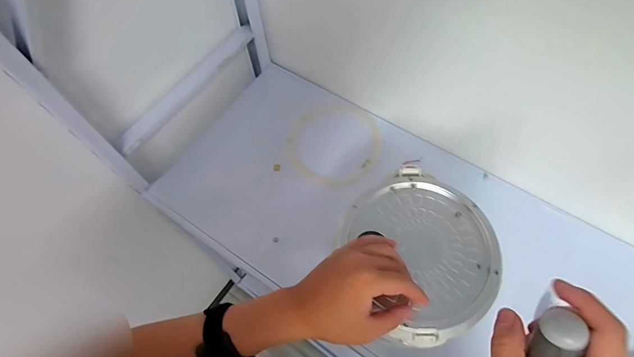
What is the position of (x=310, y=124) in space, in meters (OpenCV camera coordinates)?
(-0.012, -0.111, 0.775)

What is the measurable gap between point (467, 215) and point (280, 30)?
1.724 feet

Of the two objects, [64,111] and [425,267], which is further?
[64,111]

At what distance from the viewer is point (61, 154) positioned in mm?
603

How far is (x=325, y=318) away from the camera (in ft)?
1.165

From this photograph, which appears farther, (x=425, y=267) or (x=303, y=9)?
(x=303, y=9)

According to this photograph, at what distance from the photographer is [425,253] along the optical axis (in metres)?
0.441

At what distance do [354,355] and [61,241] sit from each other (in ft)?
3.695

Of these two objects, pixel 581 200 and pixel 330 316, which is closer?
pixel 330 316

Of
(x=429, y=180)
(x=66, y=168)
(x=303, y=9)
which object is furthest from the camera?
(x=303, y=9)

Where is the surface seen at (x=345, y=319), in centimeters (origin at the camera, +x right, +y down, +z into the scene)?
(2.8, 13.8, 35.7)

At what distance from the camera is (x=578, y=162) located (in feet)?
2.260

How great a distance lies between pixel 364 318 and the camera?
361mm

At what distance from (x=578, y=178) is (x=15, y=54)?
2.934 feet

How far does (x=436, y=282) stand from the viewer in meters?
0.422

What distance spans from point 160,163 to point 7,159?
0.860ft

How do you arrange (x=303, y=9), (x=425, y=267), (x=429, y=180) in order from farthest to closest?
1. (x=303, y=9)
2. (x=429, y=180)
3. (x=425, y=267)

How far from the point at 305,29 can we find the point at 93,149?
1.472 feet

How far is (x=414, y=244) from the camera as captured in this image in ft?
1.465

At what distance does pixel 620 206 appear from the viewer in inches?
25.48

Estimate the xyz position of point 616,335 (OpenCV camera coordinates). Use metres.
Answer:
(0.189, 0.099, 0.226)

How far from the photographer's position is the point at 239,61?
819 millimetres

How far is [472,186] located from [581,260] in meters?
0.230
